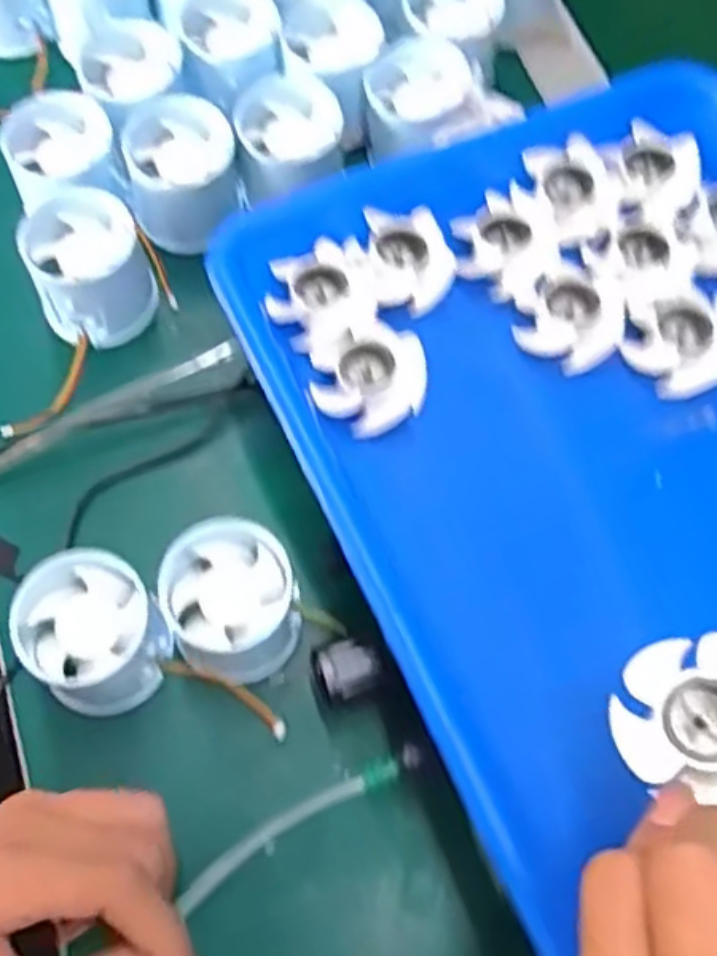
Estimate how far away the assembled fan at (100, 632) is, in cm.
37.4
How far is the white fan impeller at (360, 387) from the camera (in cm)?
36.4
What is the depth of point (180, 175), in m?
0.434
